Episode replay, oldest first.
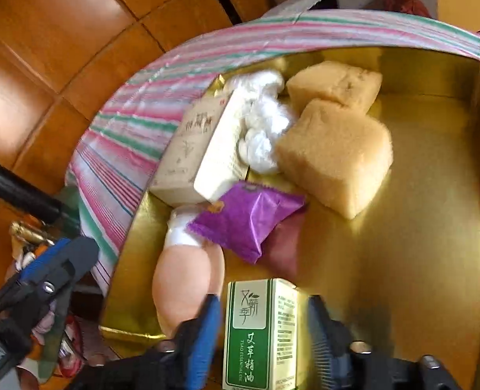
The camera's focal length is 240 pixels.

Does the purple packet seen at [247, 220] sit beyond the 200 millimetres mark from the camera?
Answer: No.
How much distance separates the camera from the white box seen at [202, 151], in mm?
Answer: 163 millimetres.
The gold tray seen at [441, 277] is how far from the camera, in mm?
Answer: 97 millimetres.
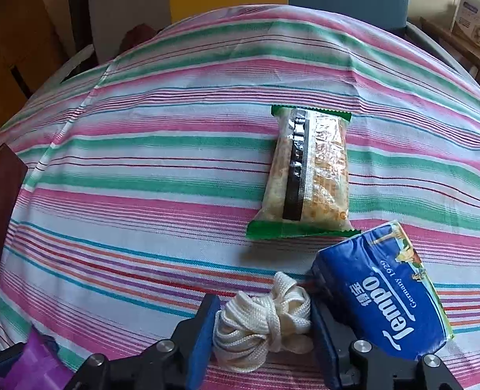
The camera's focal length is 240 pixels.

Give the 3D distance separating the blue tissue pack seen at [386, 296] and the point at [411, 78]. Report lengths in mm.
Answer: 285 millimetres.
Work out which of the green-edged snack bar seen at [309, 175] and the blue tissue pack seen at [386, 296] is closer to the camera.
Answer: The blue tissue pack.
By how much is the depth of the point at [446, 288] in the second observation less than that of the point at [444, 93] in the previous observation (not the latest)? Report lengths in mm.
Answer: 49 millimetres.
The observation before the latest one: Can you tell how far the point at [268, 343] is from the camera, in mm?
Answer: 95 millimetres.
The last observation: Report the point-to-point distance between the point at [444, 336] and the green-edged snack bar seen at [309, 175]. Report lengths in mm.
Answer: 115 millimetres.
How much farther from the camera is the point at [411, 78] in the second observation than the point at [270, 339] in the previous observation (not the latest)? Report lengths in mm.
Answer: 129 millimetres.
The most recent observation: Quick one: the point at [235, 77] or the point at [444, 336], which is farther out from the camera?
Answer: The point at [235, 77].
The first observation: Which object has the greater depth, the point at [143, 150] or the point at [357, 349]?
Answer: The point at [143, 150].
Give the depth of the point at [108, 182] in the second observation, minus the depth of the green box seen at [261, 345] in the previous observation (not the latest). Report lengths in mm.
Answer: 83 millimetres.
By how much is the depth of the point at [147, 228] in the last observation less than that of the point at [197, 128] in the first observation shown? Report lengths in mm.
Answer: 30 millimetres.
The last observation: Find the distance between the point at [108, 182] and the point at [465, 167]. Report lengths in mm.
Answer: 315 millimetres.
